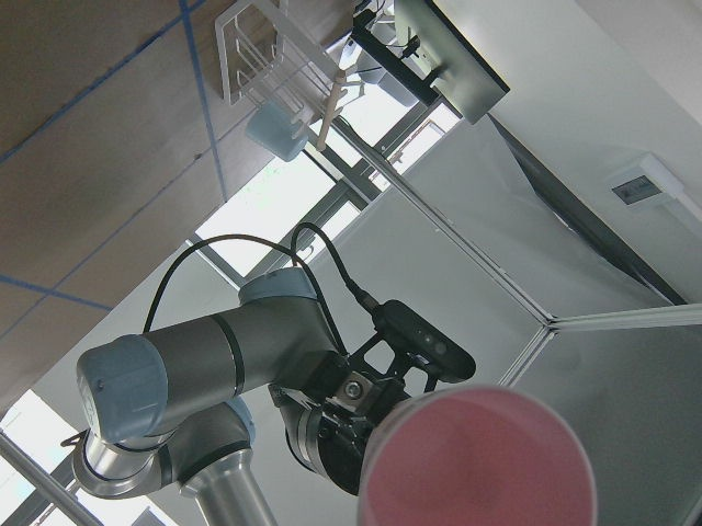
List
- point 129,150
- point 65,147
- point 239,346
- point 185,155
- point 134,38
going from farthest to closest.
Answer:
point 185,155 → point 129,150 → point 65,147 → point 134,38 → point 239,346

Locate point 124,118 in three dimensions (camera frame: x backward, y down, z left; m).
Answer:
(-0.674, -0.195, 0.300)

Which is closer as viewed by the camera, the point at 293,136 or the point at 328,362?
the point at 328,362

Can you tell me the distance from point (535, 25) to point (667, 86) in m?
0.63

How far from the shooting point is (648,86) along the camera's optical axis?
2.16m

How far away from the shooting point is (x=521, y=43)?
2.47 meters

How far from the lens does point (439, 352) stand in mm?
400

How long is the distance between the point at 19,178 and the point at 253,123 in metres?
0.34

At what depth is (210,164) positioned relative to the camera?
3.470 ft

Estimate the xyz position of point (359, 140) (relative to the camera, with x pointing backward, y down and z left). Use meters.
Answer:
(-1.429, -0.351, -0.022)

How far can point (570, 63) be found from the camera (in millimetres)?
2353

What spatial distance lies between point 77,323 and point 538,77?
2360mm

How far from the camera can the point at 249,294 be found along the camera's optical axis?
20.07 inches

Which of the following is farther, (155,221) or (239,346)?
(155,221)

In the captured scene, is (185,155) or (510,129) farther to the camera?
(510,129)

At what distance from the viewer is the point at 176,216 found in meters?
1.13

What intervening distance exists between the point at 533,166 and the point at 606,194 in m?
0.44

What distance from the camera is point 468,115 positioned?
1.36m

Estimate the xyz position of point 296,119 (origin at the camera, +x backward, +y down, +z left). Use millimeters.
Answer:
(-720, -206, 77)

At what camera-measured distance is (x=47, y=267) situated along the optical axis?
0.82 metres

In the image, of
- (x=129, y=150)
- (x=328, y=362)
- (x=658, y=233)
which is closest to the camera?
(x=328, y=362)

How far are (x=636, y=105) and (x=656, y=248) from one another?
1.00 meters

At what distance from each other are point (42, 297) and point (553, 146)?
2695 mm
